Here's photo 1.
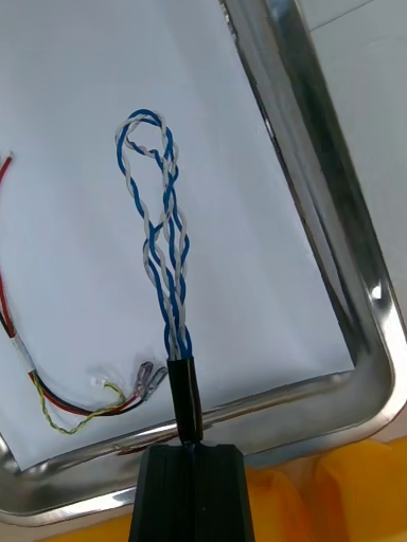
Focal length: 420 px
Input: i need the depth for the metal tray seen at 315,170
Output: 17.3 cm
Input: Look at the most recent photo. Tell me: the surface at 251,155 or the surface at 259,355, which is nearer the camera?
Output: the surface at 251,155
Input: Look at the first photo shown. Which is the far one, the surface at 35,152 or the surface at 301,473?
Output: the surface at 301,473
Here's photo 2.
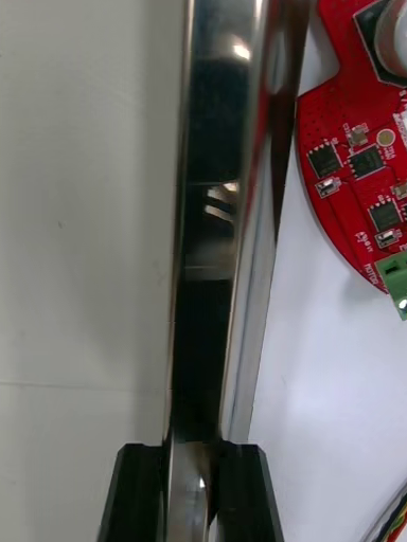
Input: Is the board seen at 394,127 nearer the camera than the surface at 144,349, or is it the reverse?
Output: the board seen at 394,127
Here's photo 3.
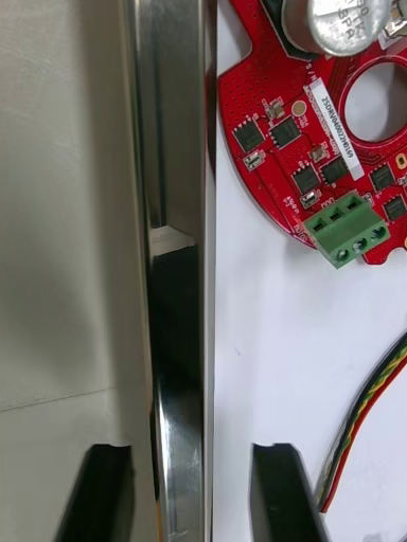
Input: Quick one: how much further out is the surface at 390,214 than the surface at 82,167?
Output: 2.5 cm
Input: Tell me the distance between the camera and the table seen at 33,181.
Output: 9.1 cm
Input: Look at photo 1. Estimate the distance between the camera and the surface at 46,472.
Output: 26.0 cm
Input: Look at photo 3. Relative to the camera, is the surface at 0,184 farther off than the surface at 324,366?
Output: no
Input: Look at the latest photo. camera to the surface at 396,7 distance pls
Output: 9.5 cm
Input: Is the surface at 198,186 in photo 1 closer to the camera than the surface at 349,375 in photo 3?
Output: no
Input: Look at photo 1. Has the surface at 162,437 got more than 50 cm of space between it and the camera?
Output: no
